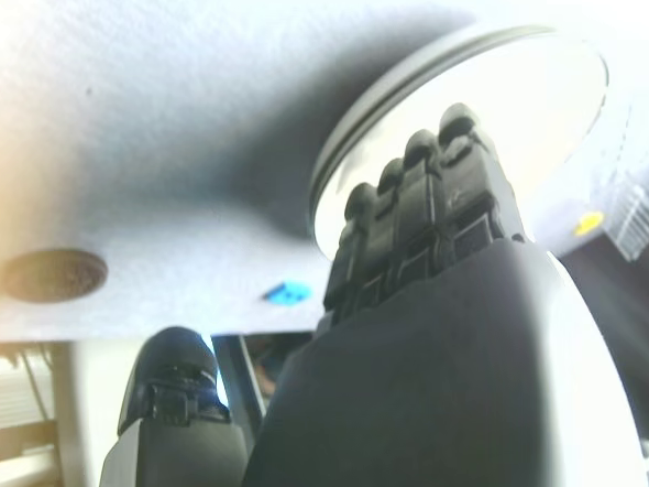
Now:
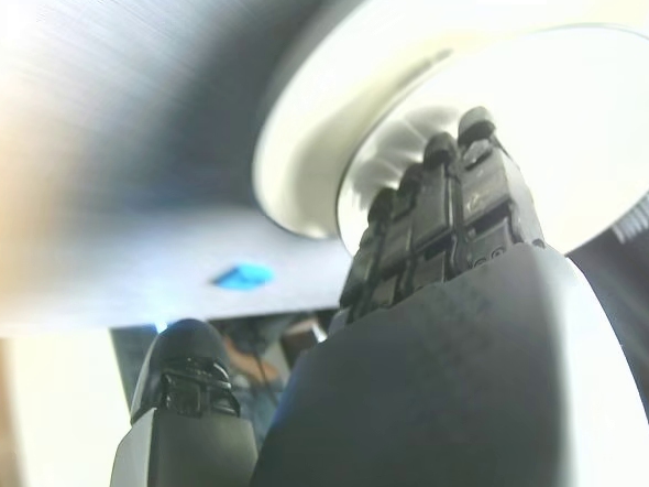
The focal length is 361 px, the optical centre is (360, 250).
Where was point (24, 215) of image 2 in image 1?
[152, 237]
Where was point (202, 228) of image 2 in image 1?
[264, 249]
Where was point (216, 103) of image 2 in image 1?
[286, 159]
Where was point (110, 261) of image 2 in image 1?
[196, 275]
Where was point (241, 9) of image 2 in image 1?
[308, 103]
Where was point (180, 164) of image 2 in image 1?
[258, 201]
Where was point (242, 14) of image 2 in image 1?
[309, 106]
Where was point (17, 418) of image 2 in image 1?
[82, 426]
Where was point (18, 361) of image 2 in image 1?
[85, 376]
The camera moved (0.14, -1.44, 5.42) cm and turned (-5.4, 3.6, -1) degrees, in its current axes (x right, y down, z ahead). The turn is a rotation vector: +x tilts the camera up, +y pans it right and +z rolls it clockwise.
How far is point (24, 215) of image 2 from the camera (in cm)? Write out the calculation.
Match in image 1: (152, 237)
Lens distortion: small
Without the rotation = (152, 237) rotated by (5.4, -3.6, 1) degrees = (119, 197)
Shift in x = 119 − 24 = 95 px
Pixels from centre = 119 − 360 = -241 px
Depth = (focal length × move right − pixels from centre × move ahead) ÷ shift = (361 × 0.14 − (-241) × 5.42) ÷ 95 = (50.54 − (-1306.22)) ÷ 95 = 1356.76 ÷ 95 = 14.3 cm
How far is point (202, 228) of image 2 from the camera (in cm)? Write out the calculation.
Match in image 1: (264, 249)
Lens distortion: small
Without the rotation = (264, 249) rotated by (5.4, -3.6, 1) degrees = (239, 213)
Shift in x = 239 − 202 = 37 px
Pixels from centre = 239 − 360 = -121 px
Depth = (focal length × move right − pixels from centre × move ahead) ÷ shift = (361 × 0.14 − (-121) × 5.42) ÷ 37 = (50.54 − (-655.82)) ÷ 37 = 706.36 ÷ 37 = 19.1 cm
